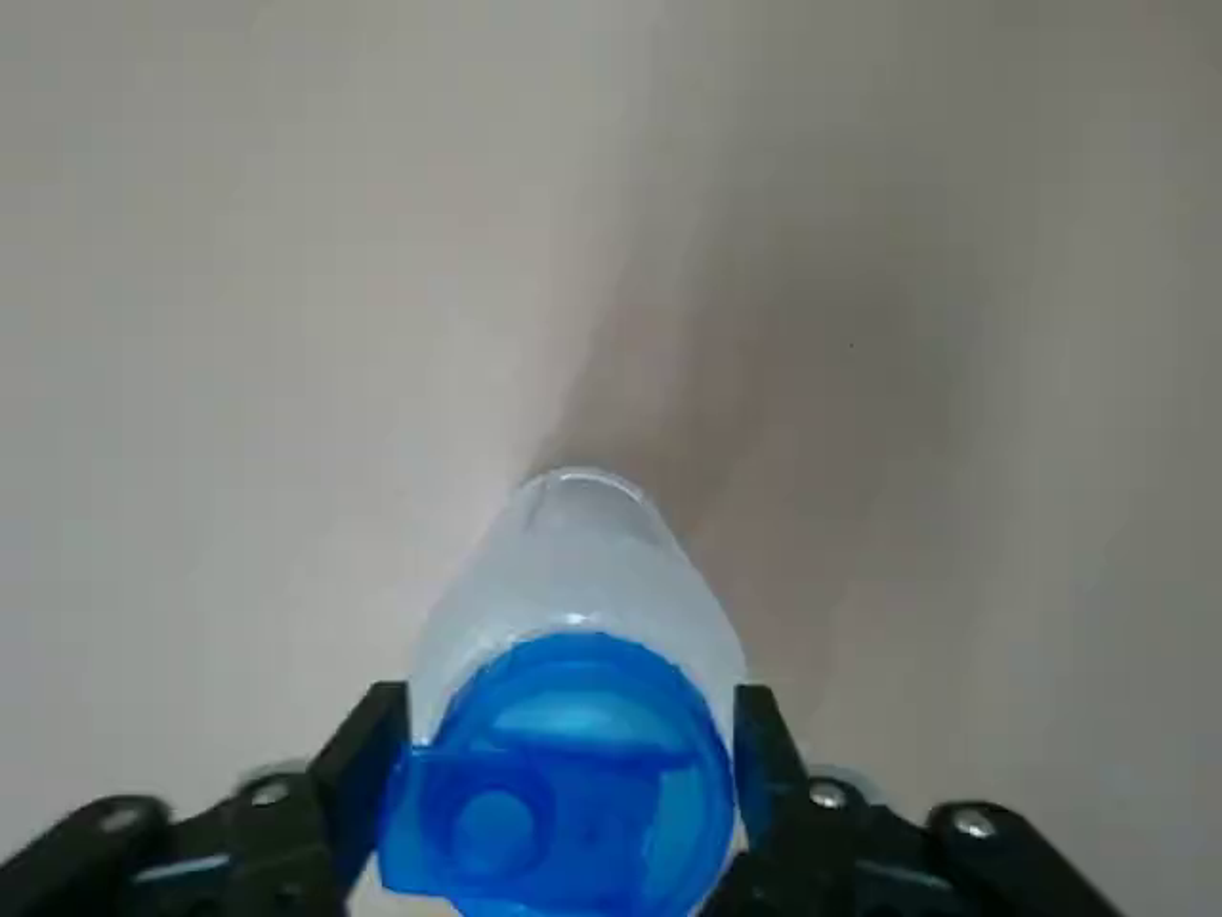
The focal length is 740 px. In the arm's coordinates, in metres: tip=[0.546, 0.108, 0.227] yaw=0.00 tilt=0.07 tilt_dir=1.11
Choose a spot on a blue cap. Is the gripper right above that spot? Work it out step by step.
Blue cap: at (569, 788)
Spot straight below the gripper: (575, 709)
Error right in the picture ≈ 0.000 m
Error up in the picture ≈ -0.002 m
Picture right, in the arm's axes = (cos(yaw), sin(yaw)) = (cos(0.00), sin(0.00)) = (1.000, 0.000)
Picture up, in the arm's axes = (-sin(yaw), cos(yaw)) = (0.000, 1.000)
Move = error right × picture right + error up × picture up = 0.000 × (1.000, 0.000) + (-0.002) × (0.000, 1.000) = (0.000, -0.002) m
Goal = tip + move = (0.546, 0.108) + (0.000, -0.002) = (0.546, 0.106) m
Length of the move = √(0.000² + (-0.002)²) = 0.002 m
Lined up (within 0.02 m)? 0.002 < 0.02, so yes
